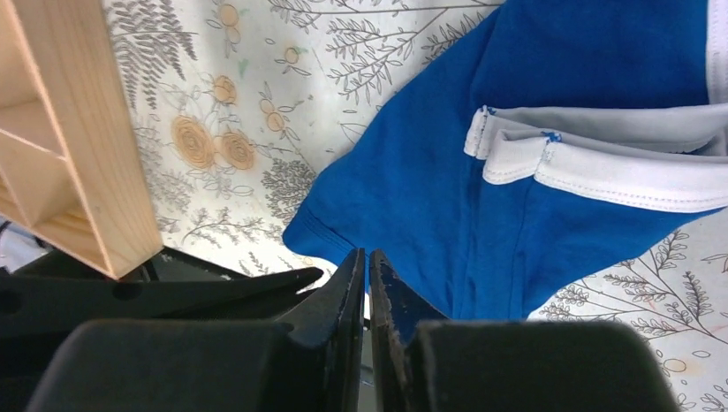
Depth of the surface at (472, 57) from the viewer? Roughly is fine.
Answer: From the viewpoint of this photo, the surface at (472, 57) is 15cm away.
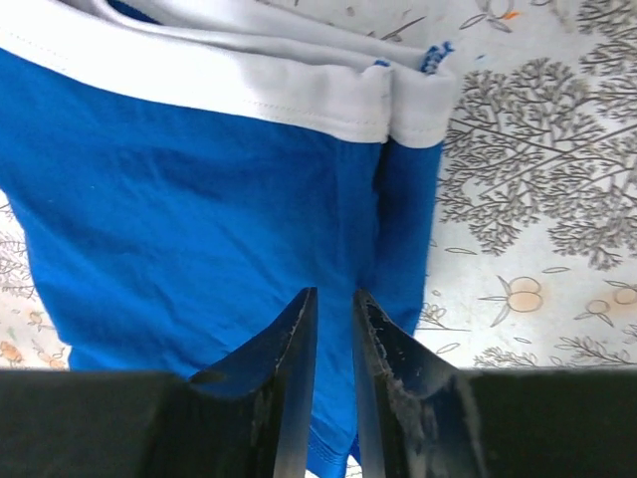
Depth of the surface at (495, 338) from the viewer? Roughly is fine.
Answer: From the viewpoint of this photo, the surface at (495, 338) is 16cm away.
